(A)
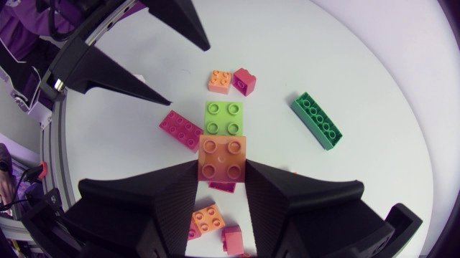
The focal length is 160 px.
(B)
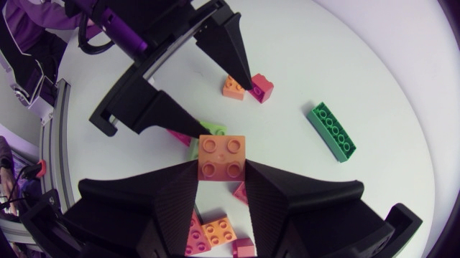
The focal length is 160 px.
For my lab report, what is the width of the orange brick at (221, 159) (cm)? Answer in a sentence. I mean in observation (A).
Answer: The estimated width of the orange brick at (221, 159) is 3.2 cm.
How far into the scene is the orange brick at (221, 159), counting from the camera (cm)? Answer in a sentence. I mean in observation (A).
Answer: The orange brick at (221, 159) lies at roughly 10.7 cm from the camera.
